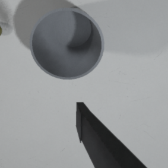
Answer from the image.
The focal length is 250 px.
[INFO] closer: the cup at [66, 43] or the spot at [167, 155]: The cup at [66, 43]
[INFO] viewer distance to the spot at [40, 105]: 16.6 inches
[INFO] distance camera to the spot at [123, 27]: 14.1 inches
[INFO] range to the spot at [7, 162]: 19.0 inches
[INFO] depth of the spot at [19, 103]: 16.6 inches
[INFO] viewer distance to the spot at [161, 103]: 16.1 inches
